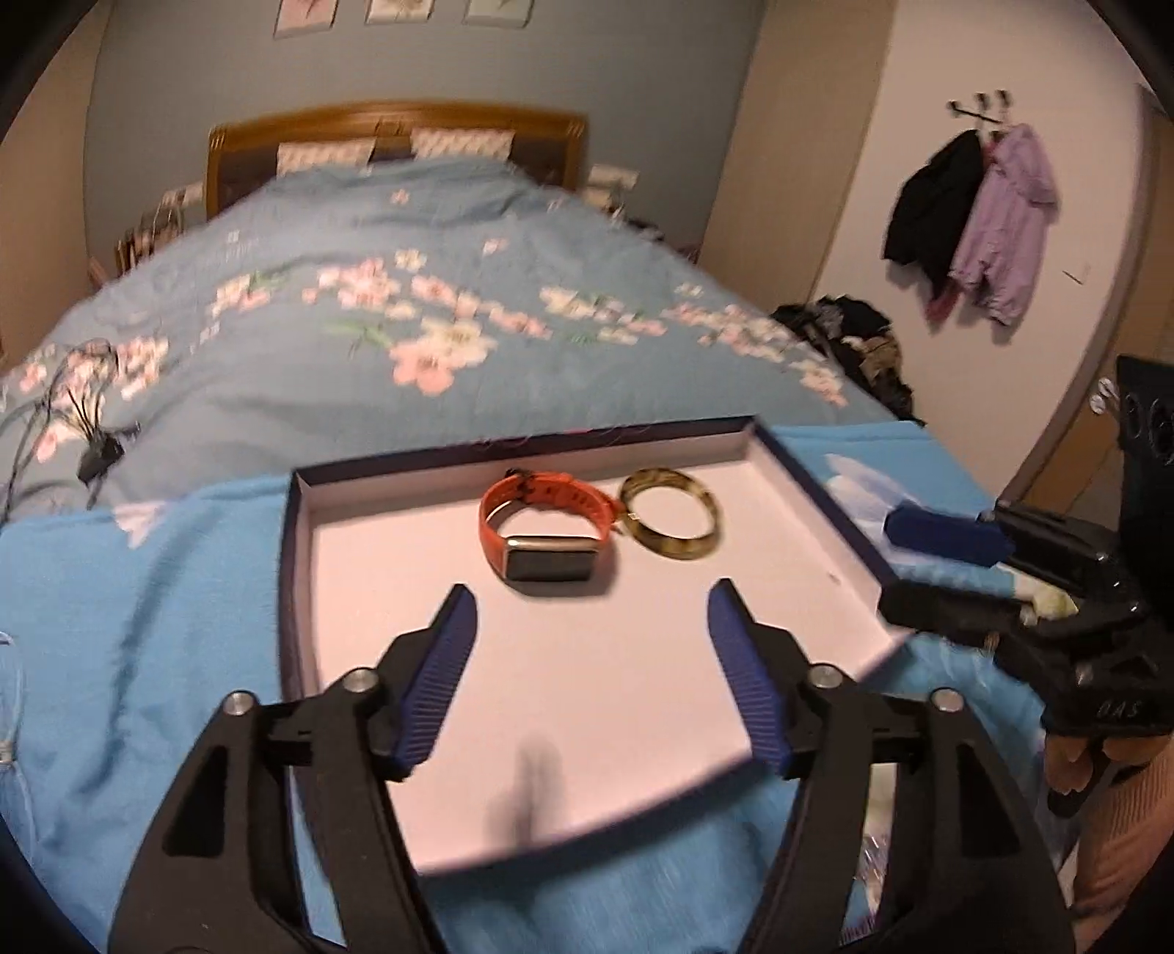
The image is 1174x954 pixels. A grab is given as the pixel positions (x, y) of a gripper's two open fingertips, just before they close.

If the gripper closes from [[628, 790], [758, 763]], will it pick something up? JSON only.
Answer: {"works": true}

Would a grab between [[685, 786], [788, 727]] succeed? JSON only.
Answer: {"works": false, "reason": "finger_hits_object"}

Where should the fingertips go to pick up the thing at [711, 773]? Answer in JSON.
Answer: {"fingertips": [[686, 750], [709, 807]]}

